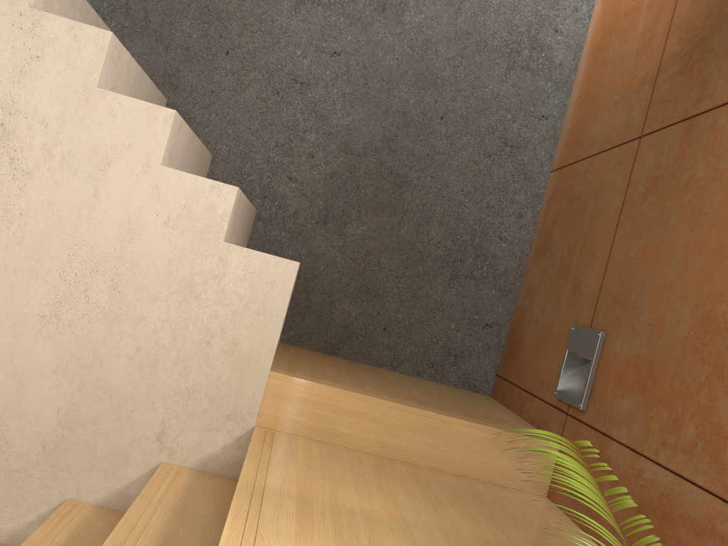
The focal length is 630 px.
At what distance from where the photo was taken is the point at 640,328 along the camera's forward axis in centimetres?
182

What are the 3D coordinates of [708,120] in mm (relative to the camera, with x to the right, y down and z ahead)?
(968, -429, 1772)

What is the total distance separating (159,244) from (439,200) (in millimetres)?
1358

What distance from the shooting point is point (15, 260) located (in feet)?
6.38

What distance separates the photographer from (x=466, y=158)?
9.49 ft

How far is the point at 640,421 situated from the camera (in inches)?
67.1

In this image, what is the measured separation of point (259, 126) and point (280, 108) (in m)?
0.13

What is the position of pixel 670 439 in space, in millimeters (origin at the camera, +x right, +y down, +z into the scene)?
(759, 411, 1563)

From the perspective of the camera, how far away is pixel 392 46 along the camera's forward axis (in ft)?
9.37

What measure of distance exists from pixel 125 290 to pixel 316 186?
3.60 feet

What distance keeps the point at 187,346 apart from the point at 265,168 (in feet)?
3.53

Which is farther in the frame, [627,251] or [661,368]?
[627,251]

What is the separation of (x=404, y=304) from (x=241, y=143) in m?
1.02

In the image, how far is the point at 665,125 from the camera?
200 centimetres

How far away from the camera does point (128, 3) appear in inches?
108

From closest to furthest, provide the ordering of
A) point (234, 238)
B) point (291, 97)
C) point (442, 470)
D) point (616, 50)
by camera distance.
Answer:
point (442, 470)
point (234, 238)
point (616, 50)
point (291, 97)

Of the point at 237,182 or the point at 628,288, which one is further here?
the point at 237,182

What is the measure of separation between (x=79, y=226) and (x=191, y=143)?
549mm

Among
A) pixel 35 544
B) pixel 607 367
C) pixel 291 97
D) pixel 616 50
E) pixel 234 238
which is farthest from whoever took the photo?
pixel 291 97

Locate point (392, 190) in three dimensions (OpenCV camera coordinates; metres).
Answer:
(0.13, -0.37, 2.86)

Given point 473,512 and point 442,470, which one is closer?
point 473,512

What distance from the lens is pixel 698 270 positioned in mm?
1633

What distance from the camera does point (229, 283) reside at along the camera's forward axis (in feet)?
6.58
